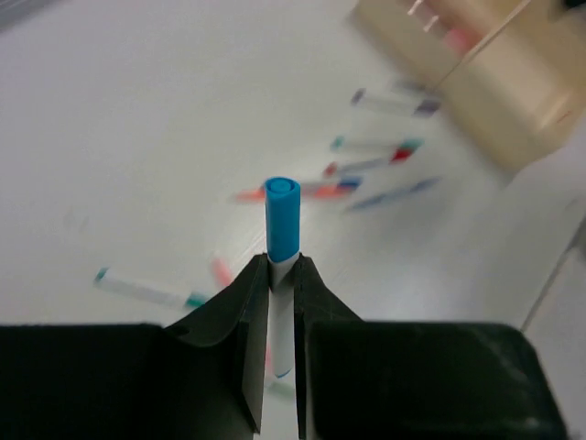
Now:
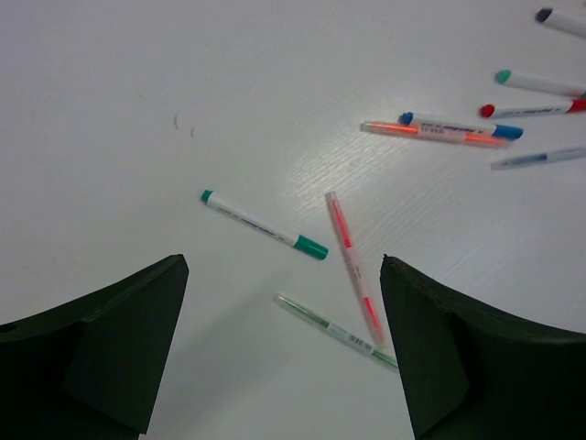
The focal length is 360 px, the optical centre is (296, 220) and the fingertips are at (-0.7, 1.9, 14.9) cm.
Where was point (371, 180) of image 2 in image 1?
[242, 238]
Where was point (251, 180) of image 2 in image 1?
[142, 253]
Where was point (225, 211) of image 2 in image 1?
[121, 285]
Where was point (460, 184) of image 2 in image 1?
[318, 230]
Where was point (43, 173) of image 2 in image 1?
out of view
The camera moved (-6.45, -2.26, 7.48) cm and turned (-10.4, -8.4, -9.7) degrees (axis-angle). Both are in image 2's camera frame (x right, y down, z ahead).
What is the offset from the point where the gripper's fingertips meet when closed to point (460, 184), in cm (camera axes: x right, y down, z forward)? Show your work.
In image 1: (318, 230)
Lens distortion: small
Without the rotation = (318, 230) rotated by (10.4, 8.4, 9.7) degrees = (376, 172)
Parallax in x = 376 − 460 = -84 px
Pixels from centre = 376 − 296 = 80 px
Depth = (focal length × move right − pixels from centre × move ahead) ÷ parallax = (360 × (-6.45) − 80 × 7.48) ÷ (-84) = (-2322 − 598.4) ÷ (-84) = -2920.4 ÷ (-84) = 34.8 cm
Right of the camera = (x − centre x) × depth ÷ focal length = (460 − 296) × 34.8 ÷ 360 = 15.9 cm
Down from the camera = (y − centre y) × depth ÷ focal length = (184 − 220) × 34.8 ÷ 360 = -3.5 cm
From the fingertips = (right, down, depth) − fingertips = (15.9, -3.5, 34.8) − (-0.7, 1.9, 14.9) = (16.6, -5.4, 19.9) cm
If I closed now, would that point be between the fingertips? no
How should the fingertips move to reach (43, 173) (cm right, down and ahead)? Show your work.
In image 1: out of view, so can't triangulate
Depth by eye ≈ 30.3 cm
Right of the camera ≈ -21.6 cm
Down from the camera ≈ -4.0 cm
From the fingertips = (right, down, depth) − fingertips = (-21.6, -4.0, 30.3) − (-0.7, 1.9, 14.9) = (-20.9, -5.9, 15.4) cm
If I closed now, would that point be between the fingertips? no
